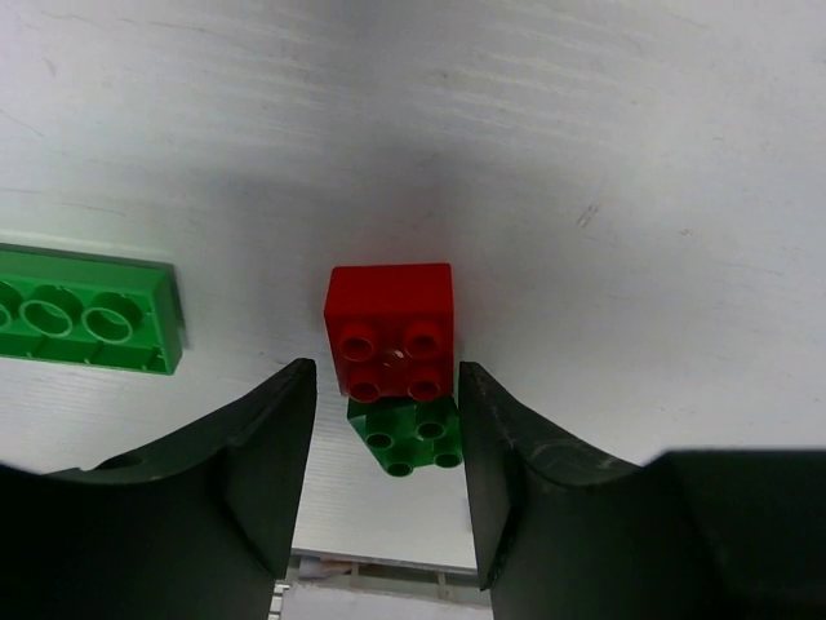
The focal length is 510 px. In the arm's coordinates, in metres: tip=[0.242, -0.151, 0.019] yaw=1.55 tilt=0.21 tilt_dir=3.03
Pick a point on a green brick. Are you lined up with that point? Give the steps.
Green brick: at (87, 310)
Spot straight below the gripper: (385, 371)
Gap right in the picture ≈ -0.078 m
Gap up in the picture ≈ 0.025 m
Picture right, in the arm's axes = (cos(yaw), sin(yaw)) = (cos(1.55), sin(1.55)) = (0.021, 1.000)
Picture up, in the arm's axes = (-sin(yaw), cos(yaw)) = (-1.000, 0.021)
Move = gap right × picture right + gap up × picture up = -0.078 × (0.021, 1.000) + 0.025 × (-1.000, 0.021) = (-0.027, -0.077) m
New position = tip + move = (0.242, -0.151) + (-0.027, -0.077) = (0.215, -0.228) m
Length of the move = √((-0.027)² + (-0.077)²) = 0.082 m
Lined up (within 0.02 m)? 0.082 ≥ 0.02, so no
